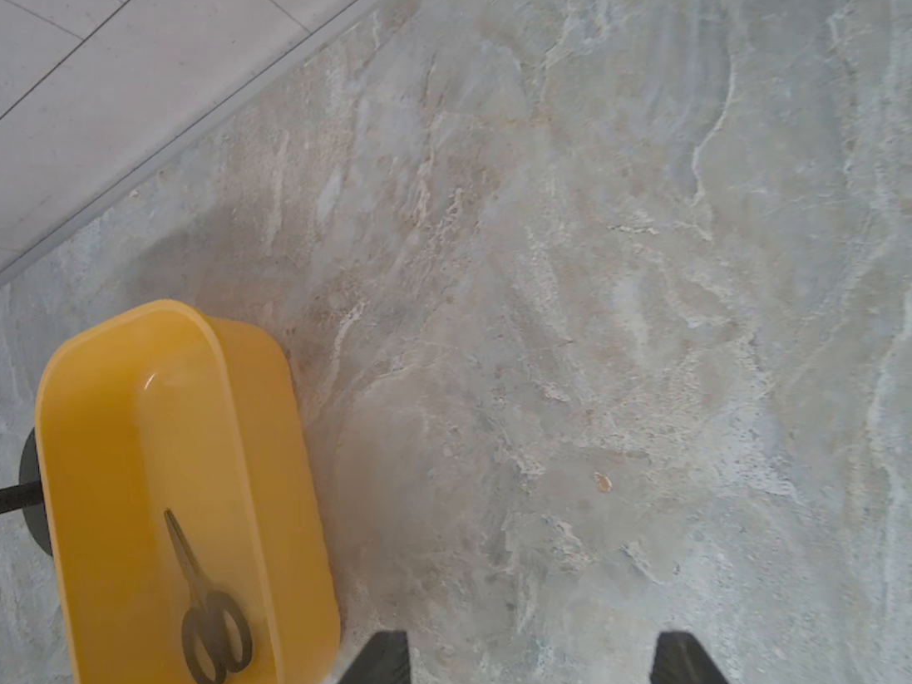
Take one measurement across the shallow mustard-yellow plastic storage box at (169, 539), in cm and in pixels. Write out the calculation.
Physical size ≈ 17.6 cm
Edge pixels: (55, 561), (316, 512)
Apparent size = √((316 − 55)² + (561 − 512)²) = 266 px
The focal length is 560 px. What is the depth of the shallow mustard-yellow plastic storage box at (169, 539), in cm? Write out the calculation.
Depth = focal length × physical size / apparent size = 560 × 17.6 / 266 = 37.1 cm
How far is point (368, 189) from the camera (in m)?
0.36
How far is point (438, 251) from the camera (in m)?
0.34
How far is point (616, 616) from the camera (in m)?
0.30
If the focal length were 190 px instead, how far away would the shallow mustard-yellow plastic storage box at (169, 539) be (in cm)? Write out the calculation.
Depth = focal length × physical size / apparent size = 190 × 17.6 / 266 = 12.6 cm
